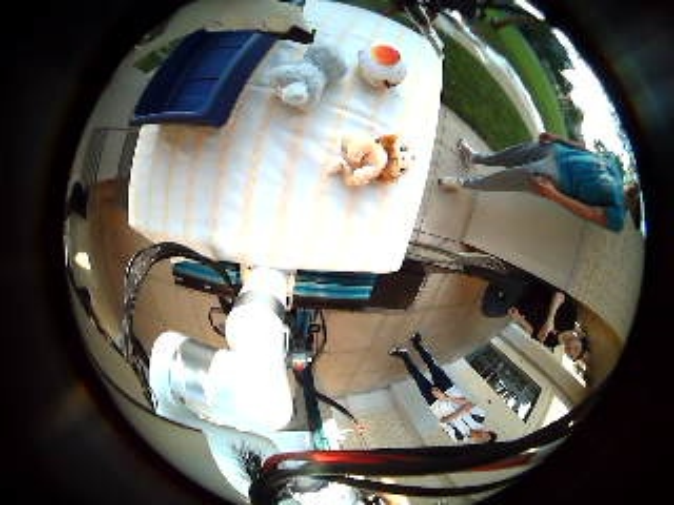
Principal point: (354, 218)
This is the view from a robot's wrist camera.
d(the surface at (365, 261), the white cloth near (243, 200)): 27.6cm
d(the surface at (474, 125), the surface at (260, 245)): 212.0cm
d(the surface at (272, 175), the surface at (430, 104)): 40.3cm
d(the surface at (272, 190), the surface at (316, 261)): 16.3cm
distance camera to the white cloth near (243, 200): 24.6cm
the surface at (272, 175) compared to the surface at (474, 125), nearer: the surface at (272, 175)
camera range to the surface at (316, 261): 31.8cm
